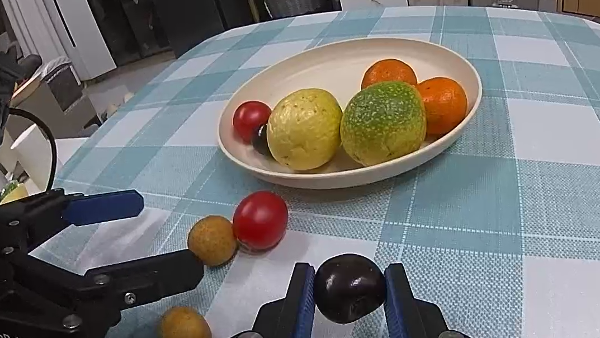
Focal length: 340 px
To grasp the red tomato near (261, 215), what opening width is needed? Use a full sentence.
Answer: From the image, the width of the red tomato near (261, 215) is estimated at 2.9 cm.
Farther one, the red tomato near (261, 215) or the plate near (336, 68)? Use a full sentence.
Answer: Of the red tomato near (261, 215) and the plate near (336, 68), the one sitting further away is the plate.
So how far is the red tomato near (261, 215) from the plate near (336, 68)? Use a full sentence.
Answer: As the crow flies, the red tomato near (261, 215) to the plate near (336, 68) is 19.4 cm.
